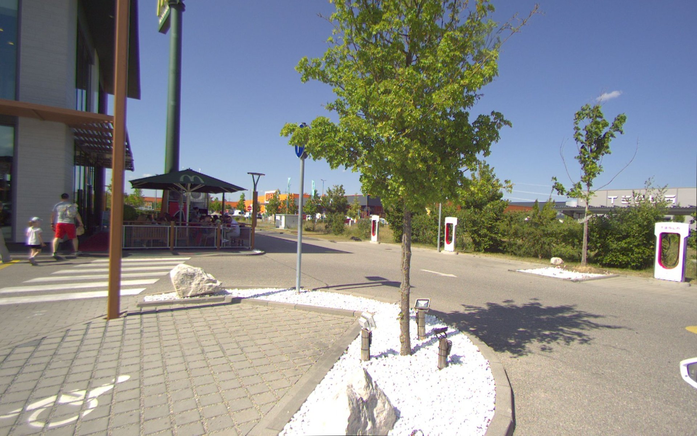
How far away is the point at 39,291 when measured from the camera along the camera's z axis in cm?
614

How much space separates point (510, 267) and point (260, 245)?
1052 centimetres

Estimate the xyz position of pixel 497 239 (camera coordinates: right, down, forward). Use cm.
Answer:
(792, 100, 1933)

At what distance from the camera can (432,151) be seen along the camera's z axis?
4030 mm

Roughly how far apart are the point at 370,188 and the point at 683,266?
49.9 feet

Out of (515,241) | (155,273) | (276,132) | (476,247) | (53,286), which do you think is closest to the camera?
(276,132)

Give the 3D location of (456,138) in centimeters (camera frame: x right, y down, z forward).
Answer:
(124, -93, 421)

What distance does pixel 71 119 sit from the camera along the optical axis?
1101 centimetres

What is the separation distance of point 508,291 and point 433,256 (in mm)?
7985

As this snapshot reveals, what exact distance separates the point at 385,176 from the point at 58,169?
40.2ft

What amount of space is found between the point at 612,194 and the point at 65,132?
79.7m

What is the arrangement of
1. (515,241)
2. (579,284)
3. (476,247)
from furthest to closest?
(476,247) → (515,241) → (579,284)

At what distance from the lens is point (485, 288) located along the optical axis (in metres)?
8.03

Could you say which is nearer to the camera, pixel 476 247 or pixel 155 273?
pixel 155 273

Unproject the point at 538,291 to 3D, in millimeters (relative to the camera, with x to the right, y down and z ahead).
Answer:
(4178, 1514, 7949)

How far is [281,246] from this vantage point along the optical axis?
16379 millimetres

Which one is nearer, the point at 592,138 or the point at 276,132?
the point at 276,132

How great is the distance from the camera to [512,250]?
1911 cm

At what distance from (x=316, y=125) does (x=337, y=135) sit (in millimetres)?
294

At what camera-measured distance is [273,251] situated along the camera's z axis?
13.9 metres

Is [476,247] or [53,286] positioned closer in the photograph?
[53,286]

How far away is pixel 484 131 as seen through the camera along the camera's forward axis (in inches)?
156

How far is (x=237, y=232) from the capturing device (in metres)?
15.3
